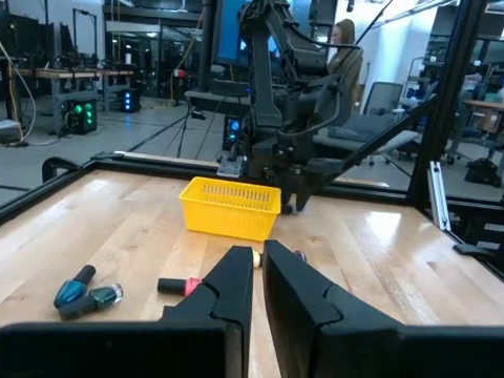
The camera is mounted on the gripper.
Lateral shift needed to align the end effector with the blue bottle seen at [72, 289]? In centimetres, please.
That's 16.6 centimetres left.
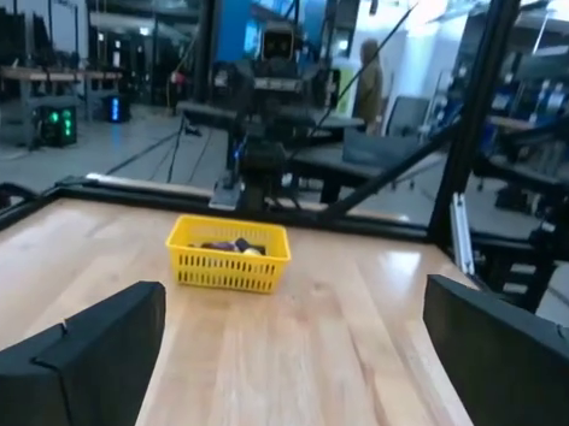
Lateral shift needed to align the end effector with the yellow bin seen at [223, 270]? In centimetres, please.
That's 5.3 centimetres left.
